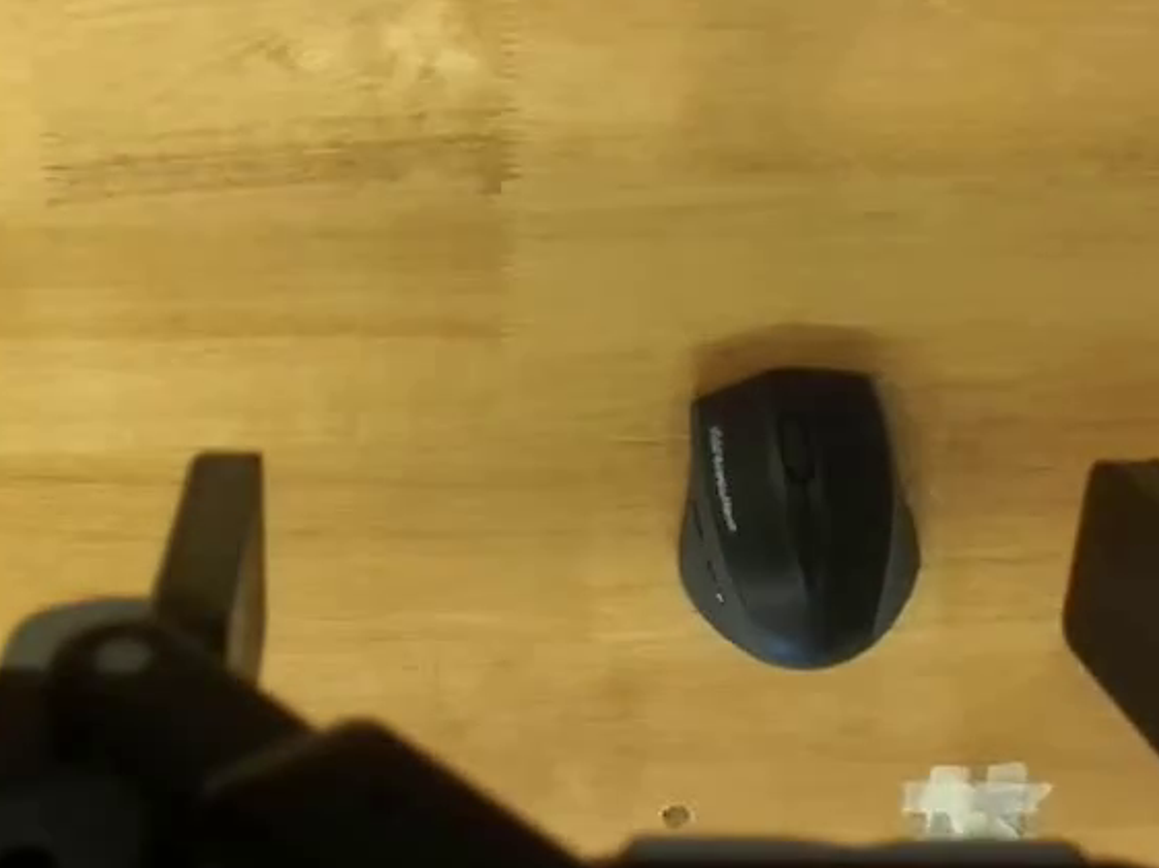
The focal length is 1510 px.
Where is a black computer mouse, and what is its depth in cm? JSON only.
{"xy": [795, 522], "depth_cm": 43.5}
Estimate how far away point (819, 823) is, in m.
0.515
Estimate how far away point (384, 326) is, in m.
0.451
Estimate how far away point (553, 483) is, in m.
0.469
